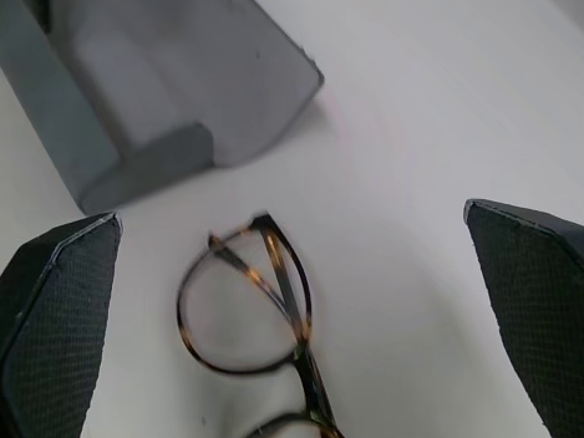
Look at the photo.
delta depth the spot at (x=62, y=187) vs the spot at (x=529, y=388)?
=> 9.7 cm.
How far is the spot at (x=255, y=381) from me, looking through this camera?
=> 16.8 cm.
Depth reading at the spot at (x=20, y=269)?
=> 6.7 cm.
